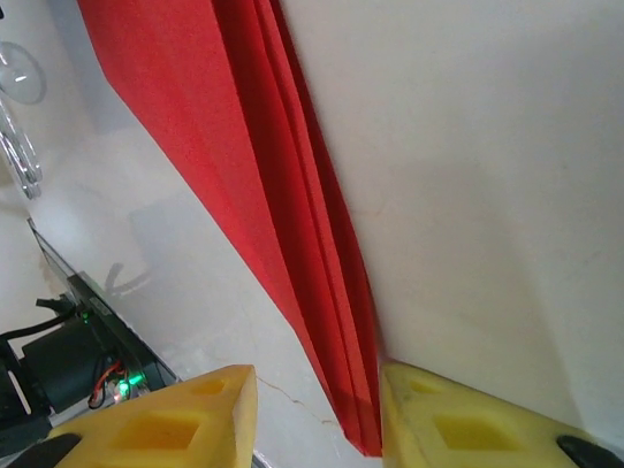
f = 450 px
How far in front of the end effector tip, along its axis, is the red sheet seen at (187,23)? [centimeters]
Approx. 2.6 cm
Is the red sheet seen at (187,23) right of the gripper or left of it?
Left
